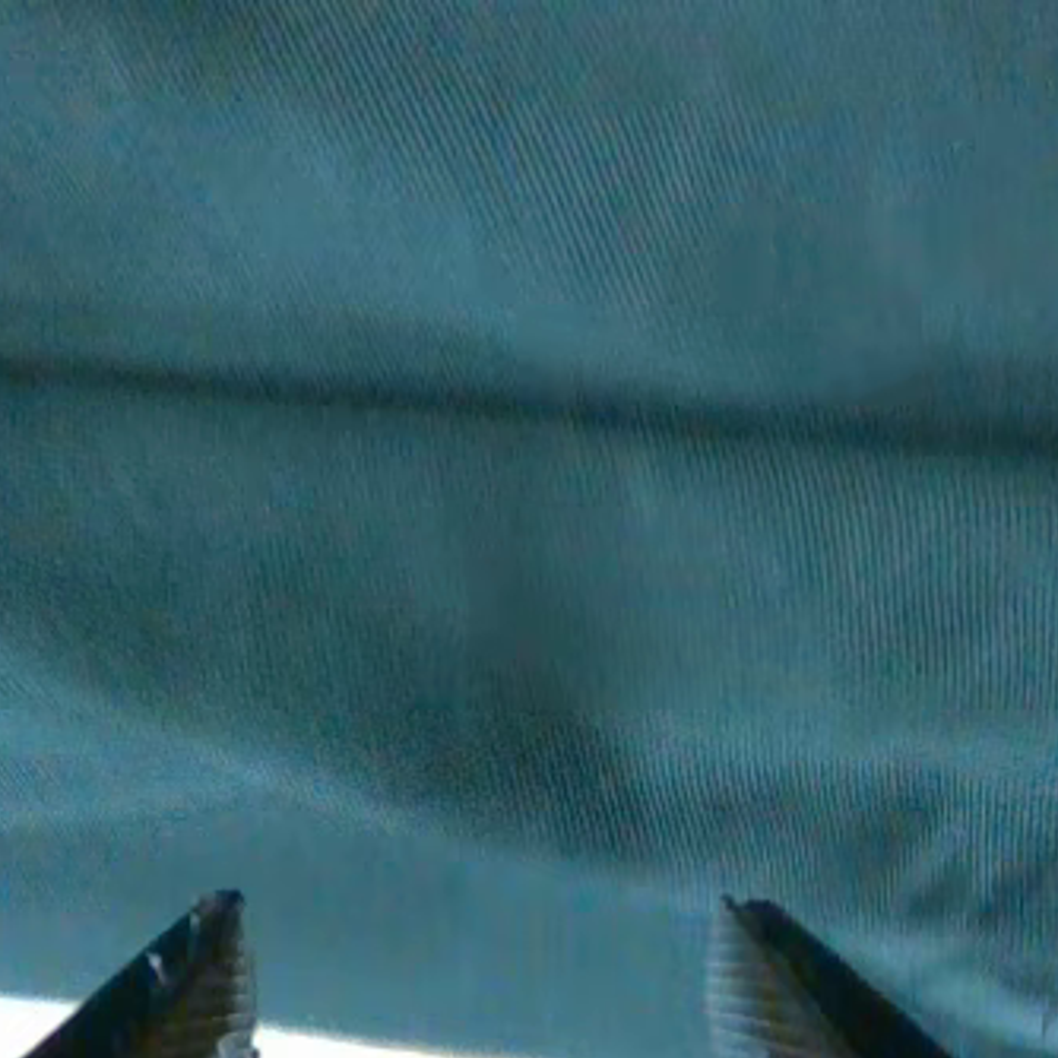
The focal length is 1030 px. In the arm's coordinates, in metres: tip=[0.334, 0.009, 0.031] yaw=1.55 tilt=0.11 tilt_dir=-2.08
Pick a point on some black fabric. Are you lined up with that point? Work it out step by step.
Black fabric: at (492, 476)
Spot straight below the gripper: (538, 727)
Gap right in the picture ≈ -0.007 m
Gap up in the picture ≈ 0.033 m
Picture right, in the arm's axes = (cos(yaw), sin(yaw)) = (cos(1.55), sin(1.55)) = (0.021, 1.000)
Picture up, in the arm's axes = (-sin(yaw), cos(yaw)) = (-1.000, 0.021)
Move = gap right · picture right + gap up · picture up = -0.007 · (0.021, 1.000) + 0.033 · (-1.000, 0.021) = (-0.033, -0.006) m
New position = tip + move = (0.334, 0.009) + (-0.033, -0.006) = (0.301, 0.003) m
Distance to move = √((-0.033)² + (-0.006)²) = 0.034 m
Lined up (within 0.02 m)? 0.034 ≥ 0.02, so no
